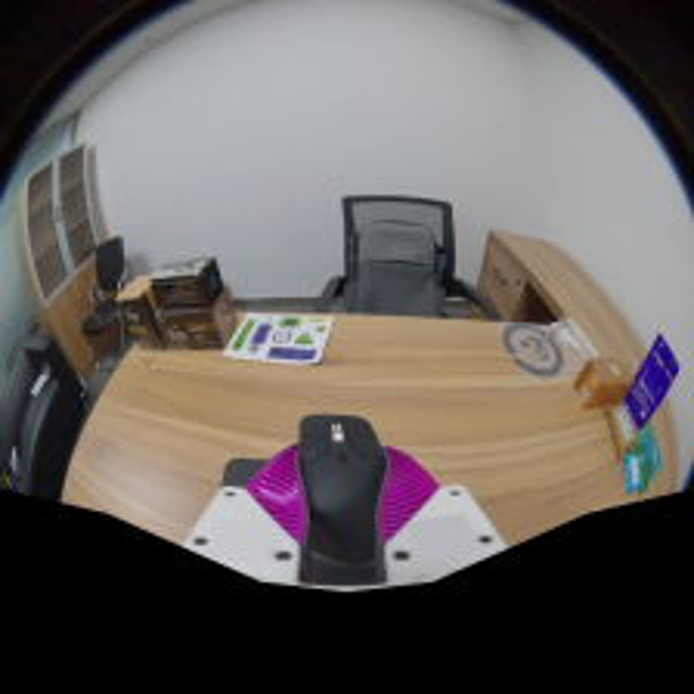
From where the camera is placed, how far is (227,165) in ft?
4.06

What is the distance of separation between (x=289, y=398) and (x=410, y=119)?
1.48 meters

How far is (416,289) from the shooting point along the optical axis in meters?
0.88

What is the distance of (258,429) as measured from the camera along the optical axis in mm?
380

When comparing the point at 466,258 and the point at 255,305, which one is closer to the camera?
the point at 466,258

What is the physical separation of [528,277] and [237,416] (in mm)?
995

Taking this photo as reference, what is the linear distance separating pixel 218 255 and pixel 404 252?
1376mm

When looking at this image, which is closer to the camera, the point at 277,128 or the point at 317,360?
the point at 317,360

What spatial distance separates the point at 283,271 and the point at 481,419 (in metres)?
1.61

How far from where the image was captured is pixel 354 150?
1.18 meters

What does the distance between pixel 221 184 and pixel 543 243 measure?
74.23 inches

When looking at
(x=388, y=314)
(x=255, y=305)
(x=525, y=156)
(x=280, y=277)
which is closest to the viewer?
(x=388, y=314)

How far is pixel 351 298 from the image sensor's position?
890 mm

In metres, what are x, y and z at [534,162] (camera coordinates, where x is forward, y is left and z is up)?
(1.021, -1.132, 1.109)

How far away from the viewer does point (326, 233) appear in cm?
153.7

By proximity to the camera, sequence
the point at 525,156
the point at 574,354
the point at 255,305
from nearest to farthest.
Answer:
the point at 574,354 → the point at 525,156 → the point at 255,305

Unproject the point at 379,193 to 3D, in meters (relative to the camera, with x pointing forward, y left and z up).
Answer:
(1.346, -0.180, 0.854)

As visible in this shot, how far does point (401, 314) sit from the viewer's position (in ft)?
2.85

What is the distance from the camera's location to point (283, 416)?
0.40 meters

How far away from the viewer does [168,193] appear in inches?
51.90

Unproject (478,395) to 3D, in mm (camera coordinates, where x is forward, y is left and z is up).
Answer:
(418, -223, -83)

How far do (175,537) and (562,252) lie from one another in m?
1.73

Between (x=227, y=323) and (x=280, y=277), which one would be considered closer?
(x=227, y=323)
